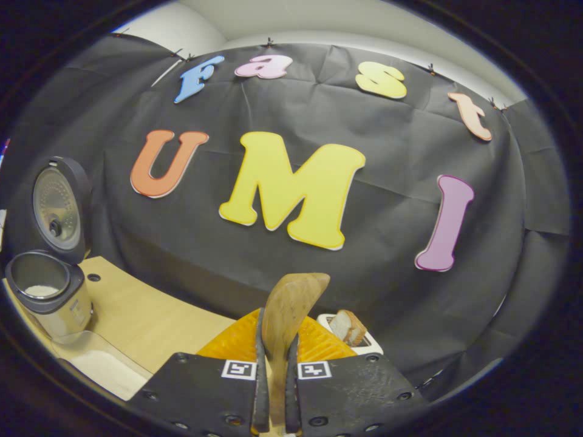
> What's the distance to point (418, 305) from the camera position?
46.3 cm
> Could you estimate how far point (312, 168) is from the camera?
51.4 cm
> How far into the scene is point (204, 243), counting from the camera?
54.2 cm
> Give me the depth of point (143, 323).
35.8 cm
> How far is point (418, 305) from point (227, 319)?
61.3 cm
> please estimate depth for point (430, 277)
44.2 cm
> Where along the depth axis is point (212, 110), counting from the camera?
59.9 cm
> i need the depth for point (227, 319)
54.7 cm
